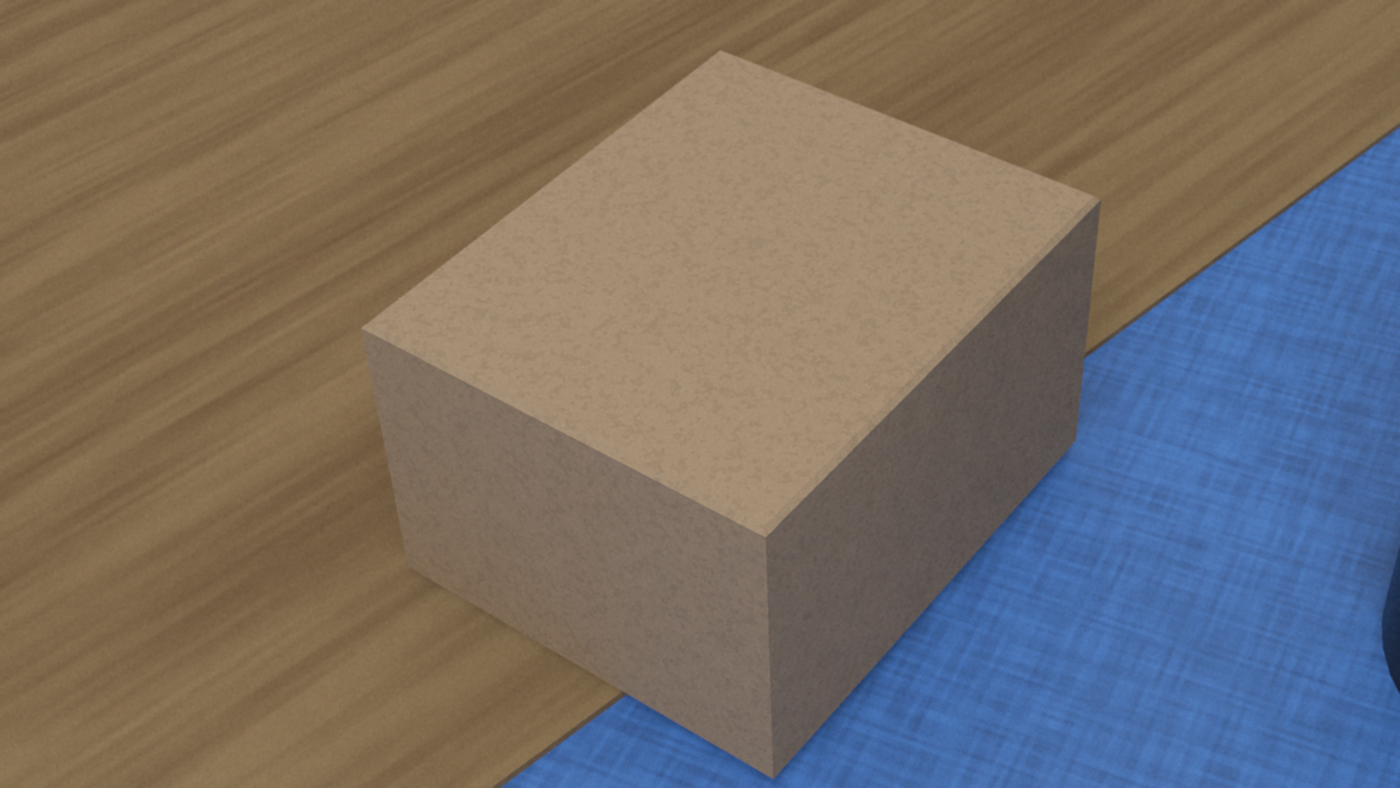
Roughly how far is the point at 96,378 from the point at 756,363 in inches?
5.16

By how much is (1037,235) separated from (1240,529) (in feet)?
0.196

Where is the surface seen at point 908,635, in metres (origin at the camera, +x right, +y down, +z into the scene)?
(0.030, 0.034, 0.307)

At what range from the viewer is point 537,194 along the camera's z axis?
305mm

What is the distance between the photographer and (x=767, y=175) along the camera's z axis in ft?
1.003

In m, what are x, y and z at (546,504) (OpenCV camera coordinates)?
(-0.020, 0.015, 0.282)

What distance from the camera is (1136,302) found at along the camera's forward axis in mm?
356

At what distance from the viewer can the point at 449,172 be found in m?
0.391

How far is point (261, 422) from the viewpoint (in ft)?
1.127

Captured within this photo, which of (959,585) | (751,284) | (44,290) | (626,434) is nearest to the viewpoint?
(626,434)

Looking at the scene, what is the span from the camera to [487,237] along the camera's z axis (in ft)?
0.978

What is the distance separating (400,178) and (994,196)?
0.132 meters

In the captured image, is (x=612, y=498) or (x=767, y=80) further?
(x=767, y=80)

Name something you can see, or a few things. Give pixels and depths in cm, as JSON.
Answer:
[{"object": "box", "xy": [737, 396], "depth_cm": 27.2}]

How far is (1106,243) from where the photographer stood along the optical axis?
368mm

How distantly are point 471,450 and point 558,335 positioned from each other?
0.065 ft

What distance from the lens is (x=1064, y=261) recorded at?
0.977 feet

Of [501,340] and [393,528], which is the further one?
[393,528]
